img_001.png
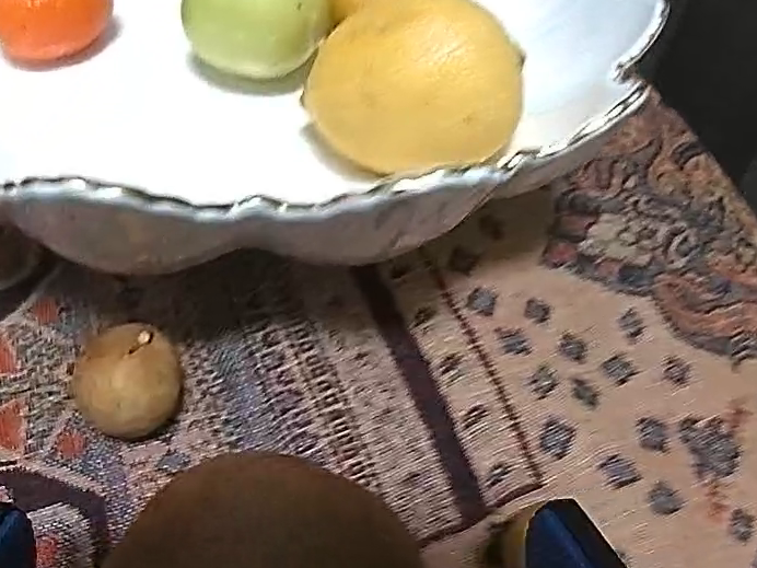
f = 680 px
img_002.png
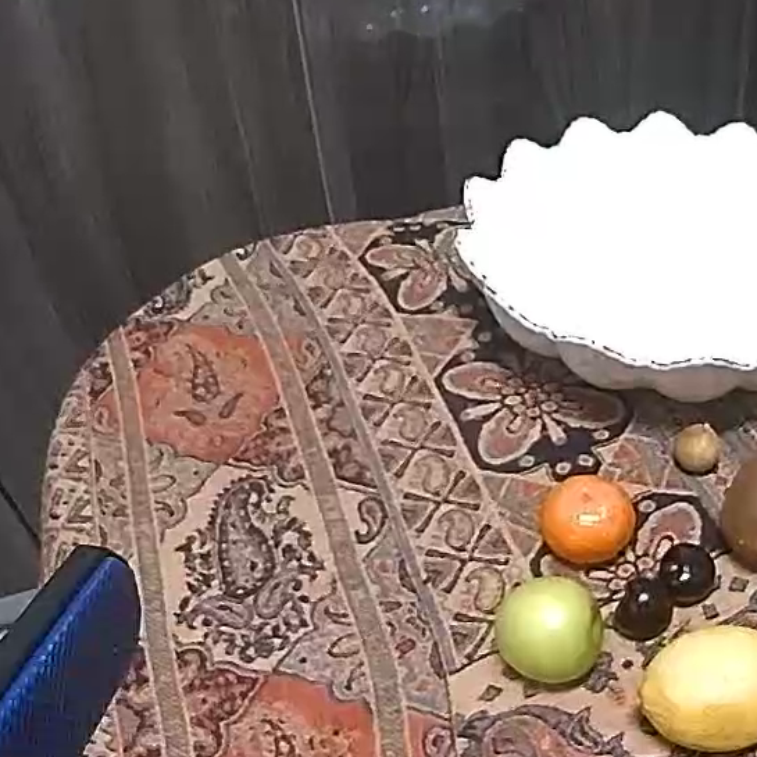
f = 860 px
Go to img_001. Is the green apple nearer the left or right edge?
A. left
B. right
A

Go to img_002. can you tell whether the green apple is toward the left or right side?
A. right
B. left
A

